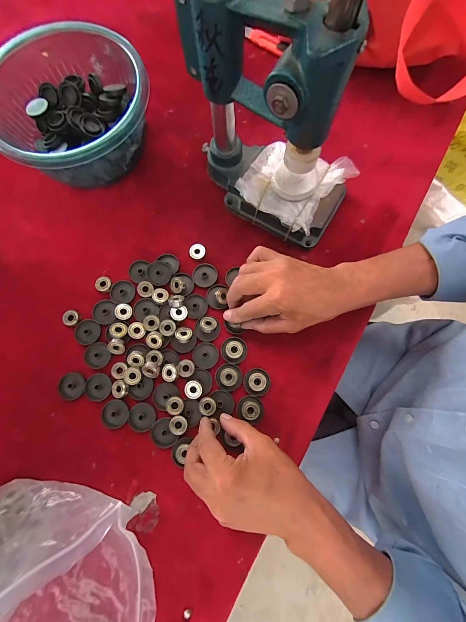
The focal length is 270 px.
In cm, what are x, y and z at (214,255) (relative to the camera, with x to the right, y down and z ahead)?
(-2.6, -7.7, 37.7)

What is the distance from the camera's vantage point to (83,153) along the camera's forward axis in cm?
32.5

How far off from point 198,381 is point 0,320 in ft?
0.924

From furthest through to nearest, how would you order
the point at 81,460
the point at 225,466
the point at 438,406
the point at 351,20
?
1. the point at 81,460
2. the point at 438,406
3. the point at 225,466
4. the point at 351,20

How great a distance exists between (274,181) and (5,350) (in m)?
0.414

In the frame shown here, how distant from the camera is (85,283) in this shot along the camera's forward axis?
37.1cm

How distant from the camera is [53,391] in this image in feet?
1.117

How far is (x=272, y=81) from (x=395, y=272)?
0.222m

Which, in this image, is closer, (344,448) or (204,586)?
(204,586)

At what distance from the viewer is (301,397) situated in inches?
13.11

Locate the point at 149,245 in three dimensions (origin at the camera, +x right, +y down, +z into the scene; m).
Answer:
(-0.119, -0.093, 0.382)

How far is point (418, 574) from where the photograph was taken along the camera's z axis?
10.01 inches

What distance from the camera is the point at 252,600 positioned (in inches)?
34.05

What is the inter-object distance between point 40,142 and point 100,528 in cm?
50.1

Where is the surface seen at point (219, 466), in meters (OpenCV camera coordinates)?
(-0.012, 0.142, 0.247)

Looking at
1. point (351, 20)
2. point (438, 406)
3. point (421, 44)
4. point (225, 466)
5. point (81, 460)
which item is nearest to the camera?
point (351, 20)

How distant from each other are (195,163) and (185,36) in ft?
0.521

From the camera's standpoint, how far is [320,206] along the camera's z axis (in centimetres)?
35.6

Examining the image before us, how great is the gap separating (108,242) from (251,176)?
21.9 cm

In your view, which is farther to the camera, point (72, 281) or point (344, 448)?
point (344, 448)

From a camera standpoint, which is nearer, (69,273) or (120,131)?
(120,131)

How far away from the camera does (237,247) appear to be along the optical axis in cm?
37.7

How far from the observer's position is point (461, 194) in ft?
3.134
